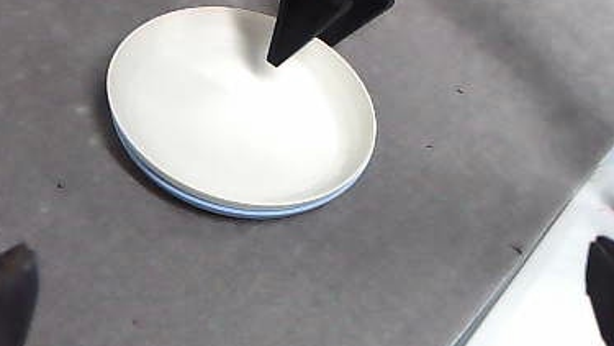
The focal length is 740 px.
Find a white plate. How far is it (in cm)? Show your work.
Position in the image: (246, 135)
Opposite edges: (108, 70), (370, 154)
Apparent span = √((370 − 108)² + (154 − 70)²) = 275 px
Physical span ≈ 20.2 cm
Depth = focal length × physical span ÷ apparent span = 740 × 20.2 ÷ 275 = 54.4 cm
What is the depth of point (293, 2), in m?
0.567
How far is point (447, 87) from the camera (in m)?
0.667
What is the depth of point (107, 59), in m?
0.591
